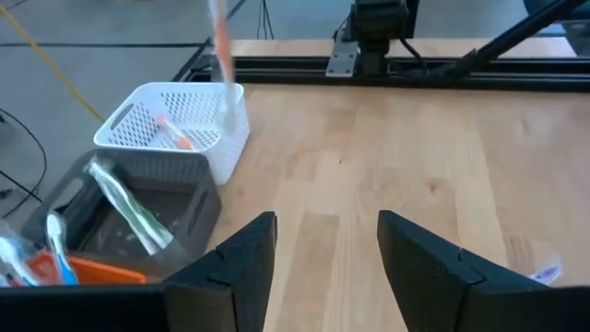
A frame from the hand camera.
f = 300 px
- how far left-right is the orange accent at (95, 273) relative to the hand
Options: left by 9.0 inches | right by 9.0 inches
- left by 9.0 inches
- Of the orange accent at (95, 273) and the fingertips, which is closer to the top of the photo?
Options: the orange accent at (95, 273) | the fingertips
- the fingertips
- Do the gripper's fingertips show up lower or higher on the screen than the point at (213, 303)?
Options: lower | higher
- higher
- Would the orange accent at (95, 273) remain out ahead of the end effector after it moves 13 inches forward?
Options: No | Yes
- No
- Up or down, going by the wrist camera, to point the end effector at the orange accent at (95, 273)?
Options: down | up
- down
